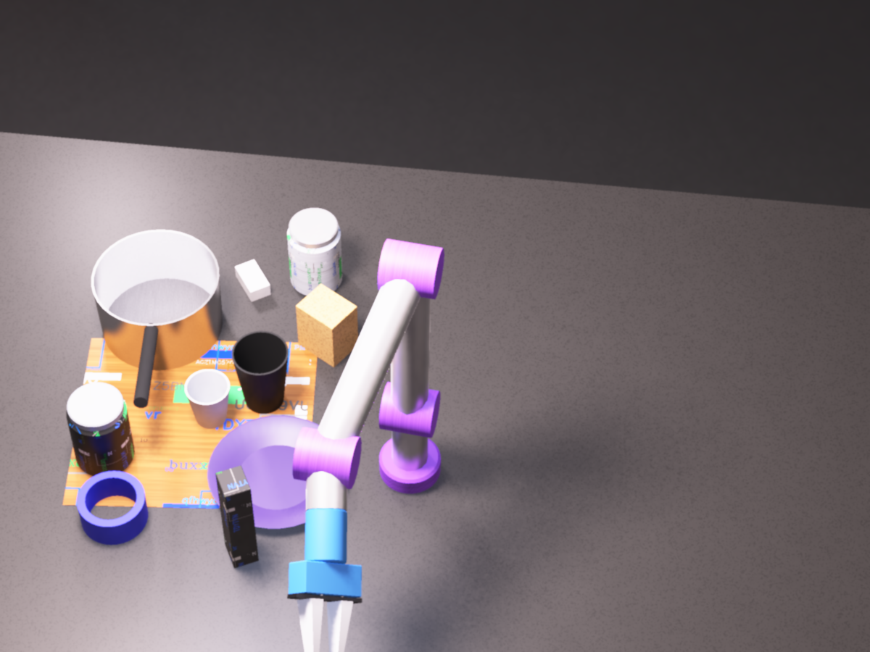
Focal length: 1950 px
<question>How far away from the viewer does the box at (327, 325) sit?</question>
<answer>The camera sees the box at (327, 325) at a depth of 3.03 m.</answer>
<question>What is the depth value of the point at (298, 287)?</question>
<answer>The scene depth at the point at (298, 287) is 3.19 m.</answer>
<question>The pot at (158, 302) is less than 5.6 m from camera, true?</question>
<answer>Yep</answer>
<question>whats closer to the camera the cup at (262, 369) or the point at (291, 579)</question>
<answer>In the depth comparison of the cup at (262, 369) and the point at (291, 579), the closer one is the point at (291, 579).</answer>
<question>If I'm looking through this camera, how far away is the point at (394, 320)?</question>
<answer>The point at (394, 320) is at a depth of 2.59 m.</answer>
<question>How far does the camera sit from the point at (171, 435)?</question>
<answer>The camera is separated from the point at (171, 435) by 3.01 m.</answer>
<question>camera to the jar at (100, 429) distance pls</question>
<answer>The jar at (100, 429) has a depth from the camera of 2.87 m.</answer>
<question>Tell me: the point at (856, 90) or the point at (665, 279), which is nearer the camera?</question>
<answer>In the depth comparison of the point at (856, 90) and the point at (665, 279), the closer one is the point at (665, 279).</answer>
